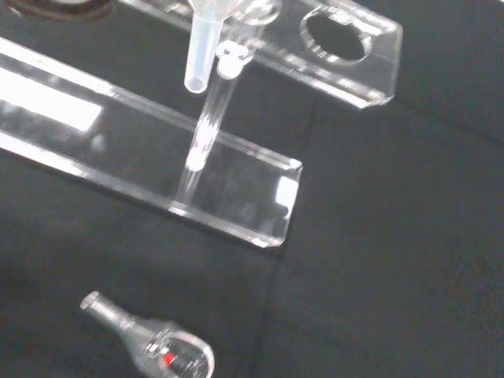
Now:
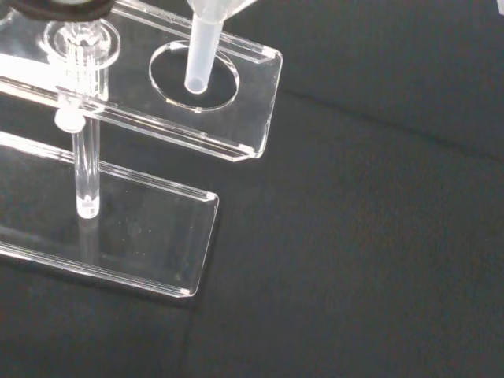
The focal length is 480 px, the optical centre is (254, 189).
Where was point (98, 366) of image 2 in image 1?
[200, 293]
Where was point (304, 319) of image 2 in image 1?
[374, 280]
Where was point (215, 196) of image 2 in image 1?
[299, 164]
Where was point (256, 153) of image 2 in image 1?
[385, 101]
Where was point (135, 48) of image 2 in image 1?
[287, 9]
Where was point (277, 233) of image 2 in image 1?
[351, 204]
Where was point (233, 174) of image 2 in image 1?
[313, 149]
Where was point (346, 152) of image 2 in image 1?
[412, 142]
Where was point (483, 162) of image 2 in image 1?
out of view
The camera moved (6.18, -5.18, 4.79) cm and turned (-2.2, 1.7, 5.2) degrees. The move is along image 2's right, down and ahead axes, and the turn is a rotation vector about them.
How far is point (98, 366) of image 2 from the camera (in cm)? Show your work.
Same point in image 1: (200, 293)
Lens distortion: small
Without the rotation = (200, 293) rotated by (2.2, -1.7, -5.2) degrees = (195, 279)
Disparity in x = 195 - 98 = 97 px
Pixels from centre = 195 - 254 = -59 px
Depth = (focal length · move right - pixels from centre · move ahead) / disparity = (480 · 6.18 - (-59) · 4.79) / 97 = (2966.4 - (-282.61)) / 97 = 3249.01 / 97 = 33.5 cm
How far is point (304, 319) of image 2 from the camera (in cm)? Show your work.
Same point in image 1: (374, 280)
Lens distortion: small
Without the rotation = (374, 280) rotated by (2.2, -1.7, -5.2) degrees = (365, 250)
Disparity in y = 250 - 319 = -69 px
Pixels from centre = 250 - 189 = 61 px
Depth = (focal length · move down - pixels from centre · move ahead) / disparity = (480 · (-5.18) - 61 · 4.79) / (-69) = (-2486.4 - 292.19) / (-69) = -2778.59 / (-69) = 40.3 cm
